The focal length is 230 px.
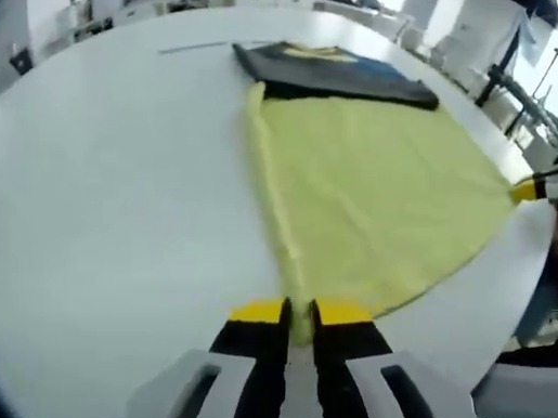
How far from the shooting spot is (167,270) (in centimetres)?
12.0

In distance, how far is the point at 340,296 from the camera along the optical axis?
4.84 inches

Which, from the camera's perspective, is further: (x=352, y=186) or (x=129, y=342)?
(x=352, y=186)

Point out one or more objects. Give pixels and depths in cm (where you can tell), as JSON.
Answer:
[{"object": "white chair", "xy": [549, 391]}, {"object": "yellow garment", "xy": [376, 185], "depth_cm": 17.3}, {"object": "dark folded cloth", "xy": [333, 72], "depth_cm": 28.3}, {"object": "white table", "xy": [105, 196], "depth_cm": 14.0}]

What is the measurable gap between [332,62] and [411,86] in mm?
142

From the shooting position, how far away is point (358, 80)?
28.0 cm

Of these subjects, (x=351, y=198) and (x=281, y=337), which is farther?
(x=351, y=198)

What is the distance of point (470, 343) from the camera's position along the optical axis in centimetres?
10.2

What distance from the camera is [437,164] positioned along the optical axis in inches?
8.02

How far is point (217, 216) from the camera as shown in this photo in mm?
144

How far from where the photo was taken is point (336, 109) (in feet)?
0.749

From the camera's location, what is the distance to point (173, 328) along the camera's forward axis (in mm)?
103

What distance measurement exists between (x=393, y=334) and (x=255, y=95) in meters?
0.236

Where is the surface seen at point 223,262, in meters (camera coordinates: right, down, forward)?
(-0.032, 0.031, 0.128)

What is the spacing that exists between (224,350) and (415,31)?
381.0 centimetres

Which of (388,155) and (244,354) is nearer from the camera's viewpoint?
(244,354)

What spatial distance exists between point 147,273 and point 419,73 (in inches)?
24.94

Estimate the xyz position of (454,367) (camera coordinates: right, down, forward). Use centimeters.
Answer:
(11.7, 11.2, 9.4)
